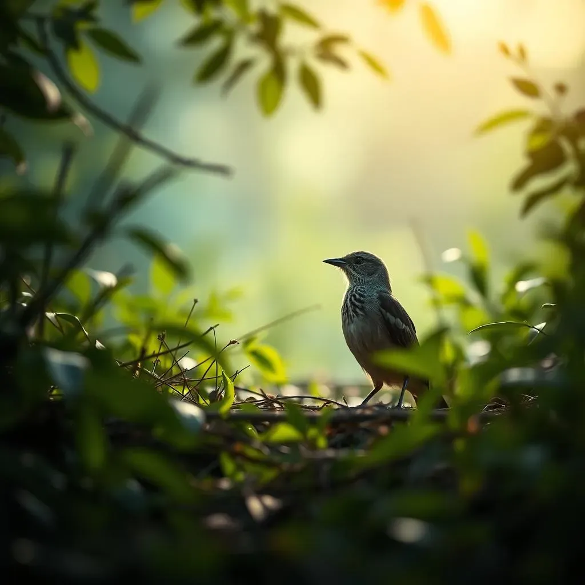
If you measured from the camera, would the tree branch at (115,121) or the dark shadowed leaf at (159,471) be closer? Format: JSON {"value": "dark shadowed leaf"}
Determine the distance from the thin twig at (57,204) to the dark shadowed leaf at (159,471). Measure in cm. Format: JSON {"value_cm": 21.1}
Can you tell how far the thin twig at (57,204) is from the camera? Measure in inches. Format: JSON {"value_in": 29.2}
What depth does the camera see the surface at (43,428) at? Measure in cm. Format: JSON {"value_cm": 81.1}
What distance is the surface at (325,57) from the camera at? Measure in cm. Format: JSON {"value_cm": 112.7}
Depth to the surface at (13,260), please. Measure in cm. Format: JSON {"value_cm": 76.1}
